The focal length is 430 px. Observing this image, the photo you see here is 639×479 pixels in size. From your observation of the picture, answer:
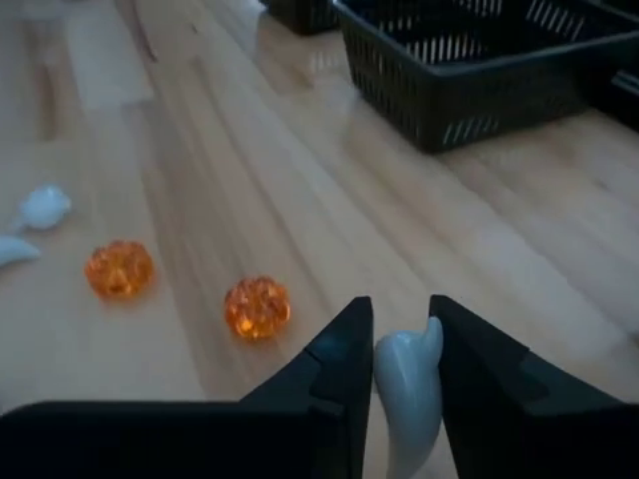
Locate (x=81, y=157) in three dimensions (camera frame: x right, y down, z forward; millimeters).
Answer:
(-122, -42, 235)

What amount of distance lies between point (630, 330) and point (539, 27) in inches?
8.93

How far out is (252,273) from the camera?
0.177 meters

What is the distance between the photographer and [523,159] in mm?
232

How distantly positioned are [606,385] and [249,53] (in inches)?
12.00

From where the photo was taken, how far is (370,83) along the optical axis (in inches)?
9.96

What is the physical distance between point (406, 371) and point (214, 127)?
0.206m

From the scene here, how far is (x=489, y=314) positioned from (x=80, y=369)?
144mm

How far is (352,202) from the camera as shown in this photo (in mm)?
207

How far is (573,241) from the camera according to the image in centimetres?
18.6

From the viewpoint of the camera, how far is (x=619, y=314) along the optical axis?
0.158m

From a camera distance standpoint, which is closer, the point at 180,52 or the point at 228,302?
the point at 228,302

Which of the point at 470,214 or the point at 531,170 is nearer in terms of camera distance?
the point at 470,214

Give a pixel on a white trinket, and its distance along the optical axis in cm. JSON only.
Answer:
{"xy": [409, 386], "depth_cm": 8.7}

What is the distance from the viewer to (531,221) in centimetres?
19.6

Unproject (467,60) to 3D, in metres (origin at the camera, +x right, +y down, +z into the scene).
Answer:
(0.108, -0.130, 0.305)

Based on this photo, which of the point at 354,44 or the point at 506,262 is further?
the point at 354,44

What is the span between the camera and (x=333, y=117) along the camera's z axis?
26.2 centimetres
